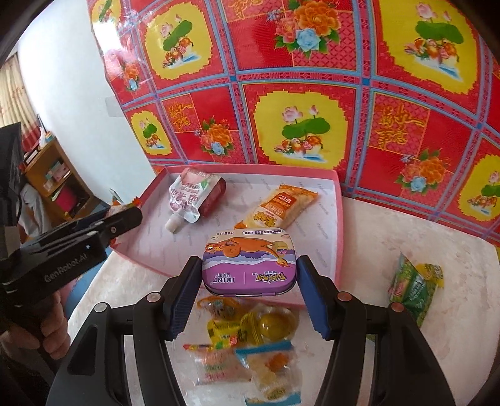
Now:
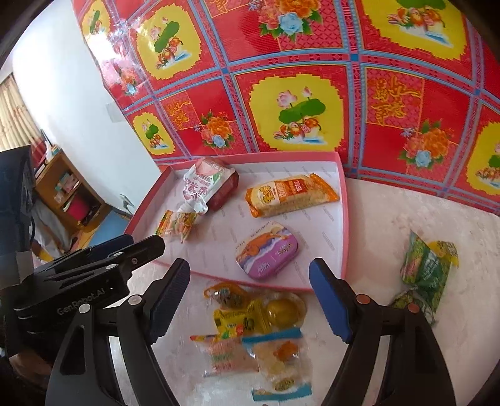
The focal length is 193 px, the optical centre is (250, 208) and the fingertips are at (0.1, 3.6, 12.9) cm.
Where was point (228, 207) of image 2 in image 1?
[222, 216]
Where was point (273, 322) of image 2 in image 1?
[265, 334]
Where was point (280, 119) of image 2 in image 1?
[283, 134]
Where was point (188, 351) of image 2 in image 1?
[180, 359]
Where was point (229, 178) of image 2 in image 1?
[217, 184]
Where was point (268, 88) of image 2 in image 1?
[275, 101]
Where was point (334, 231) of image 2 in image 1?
[328, 249]
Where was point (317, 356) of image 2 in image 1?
[306, 367]
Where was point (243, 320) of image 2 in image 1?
[237, 332]
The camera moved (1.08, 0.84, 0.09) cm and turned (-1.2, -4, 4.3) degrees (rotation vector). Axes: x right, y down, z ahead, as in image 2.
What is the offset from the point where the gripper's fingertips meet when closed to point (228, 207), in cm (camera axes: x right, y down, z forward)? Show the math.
Match in image 1: (222, 216)
Lens distortion: small
With the camera's turn undone = (222, 216) rotated by (1.2, 4, -4.3) degrees = (236, 213)
Shift in x = 236 - 228 = 8 px, too small to triangulate
Depth ≈ 22.8 cm
Right of the camera = (x - centre x) × depth / focal length = (228 - 250) × 22.8 / 193 = -2.6 cm
Down from the camera = (y - centre y) × depth / focal length = (207 - 208) × 22.8 / 193 = -0.1 cm
From the fingertips = (right, down, depth) - fingertips = (-2.6, -0.1, 22.8) - (0.1, 3.6, 12.9) = (-2.7, -3.7, 9.9) cm
Would closing now pinch that exact spot? no
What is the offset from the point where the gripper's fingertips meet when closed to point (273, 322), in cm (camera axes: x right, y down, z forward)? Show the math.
Match in image 1: (265, 334)
Lens distortion: too large to triangulate
Depth ≈ 12.6 cm
Right of the camera ≈ 1.7 cm
Down from the camera ≈ 8.5 cm
From the fingertips = (right, down, depth) - fingertips = (1.7, 8.5, 12.6) - (0.1, 3.6, 12.9) = (1.6, 4.9, -0.3) cm
Would closing now pinch that exact spot? no
